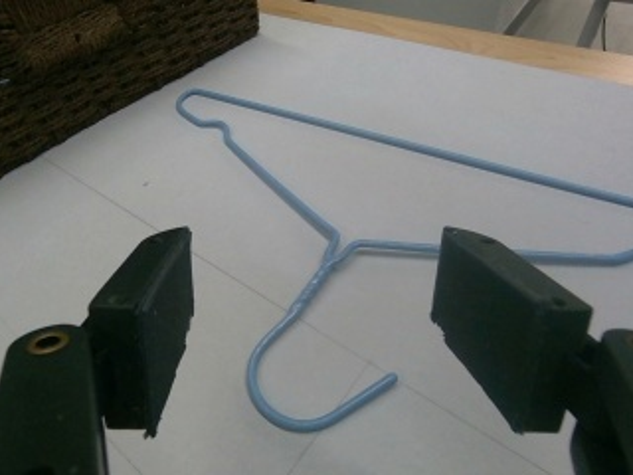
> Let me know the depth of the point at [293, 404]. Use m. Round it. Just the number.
0.18
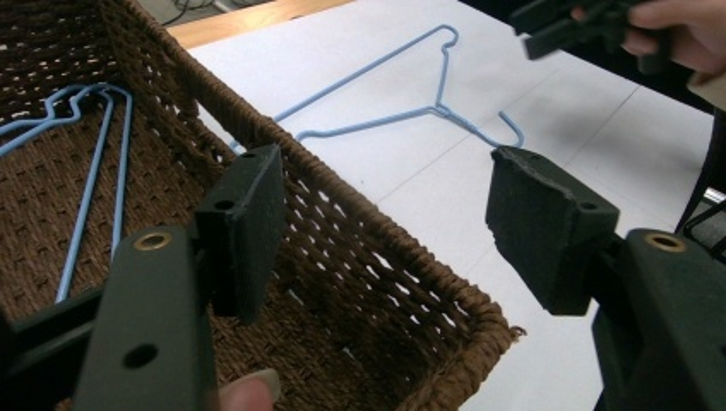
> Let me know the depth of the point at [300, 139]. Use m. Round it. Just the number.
0.35
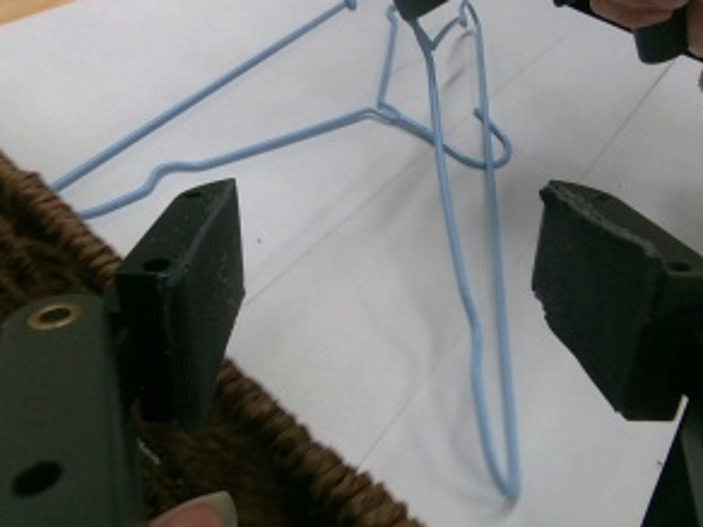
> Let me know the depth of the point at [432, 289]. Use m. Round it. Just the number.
0.28
